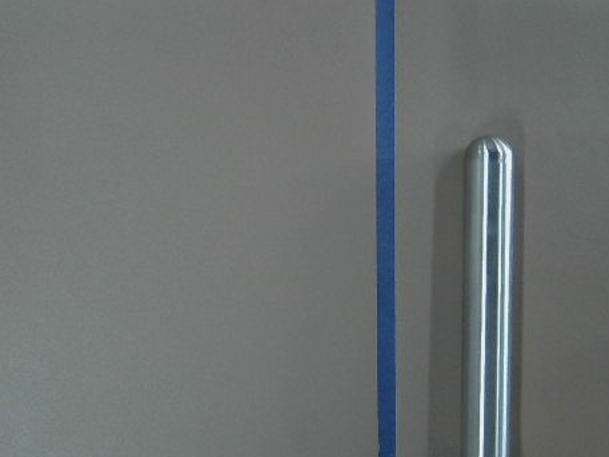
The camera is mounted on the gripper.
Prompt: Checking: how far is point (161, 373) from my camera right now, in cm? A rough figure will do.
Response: ~33 cm

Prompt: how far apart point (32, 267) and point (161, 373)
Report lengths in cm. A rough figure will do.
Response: ~9 cm

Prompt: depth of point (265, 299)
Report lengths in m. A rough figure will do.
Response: ~0.33 m

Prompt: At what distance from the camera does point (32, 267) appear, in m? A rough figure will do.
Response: ~0.32 m

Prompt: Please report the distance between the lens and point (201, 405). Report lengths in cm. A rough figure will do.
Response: ~34 cm

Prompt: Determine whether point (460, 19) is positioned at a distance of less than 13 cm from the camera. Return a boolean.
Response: false

